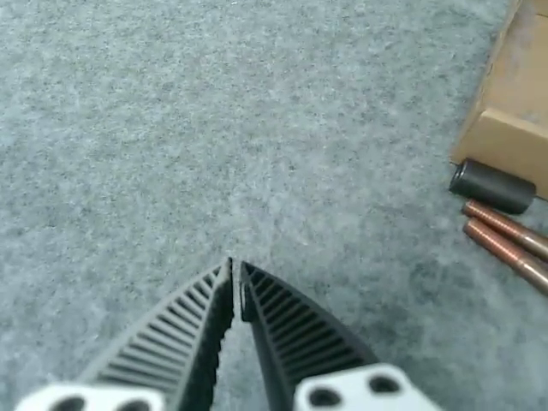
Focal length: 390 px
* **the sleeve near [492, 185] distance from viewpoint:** 18.2 centimetres
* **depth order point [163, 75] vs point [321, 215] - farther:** point [163, 75]
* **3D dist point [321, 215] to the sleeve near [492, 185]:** 8.1 centimetres
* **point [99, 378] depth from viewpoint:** 7.8 centimetres
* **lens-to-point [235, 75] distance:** 25.6 centimetres
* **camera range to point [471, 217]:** 18.9 centimetres
